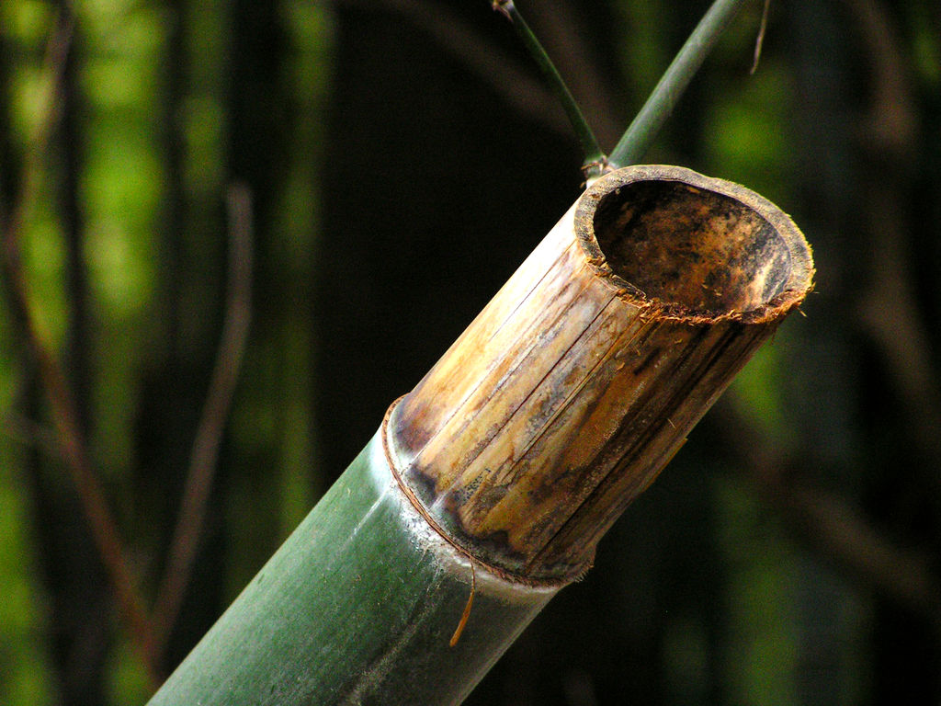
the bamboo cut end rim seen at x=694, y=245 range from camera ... 49 centimetres
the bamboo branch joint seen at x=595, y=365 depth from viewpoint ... 45 centimetres
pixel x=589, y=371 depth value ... 45 centimetres
